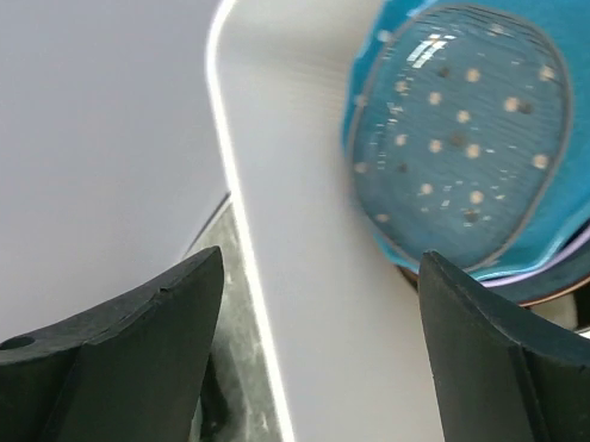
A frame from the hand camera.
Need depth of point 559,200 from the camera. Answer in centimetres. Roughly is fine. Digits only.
21
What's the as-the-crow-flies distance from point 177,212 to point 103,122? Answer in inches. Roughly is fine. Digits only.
9
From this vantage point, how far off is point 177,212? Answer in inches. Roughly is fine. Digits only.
28
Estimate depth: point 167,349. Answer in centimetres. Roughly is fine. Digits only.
10
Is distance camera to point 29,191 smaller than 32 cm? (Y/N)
N
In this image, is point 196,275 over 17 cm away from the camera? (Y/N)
N
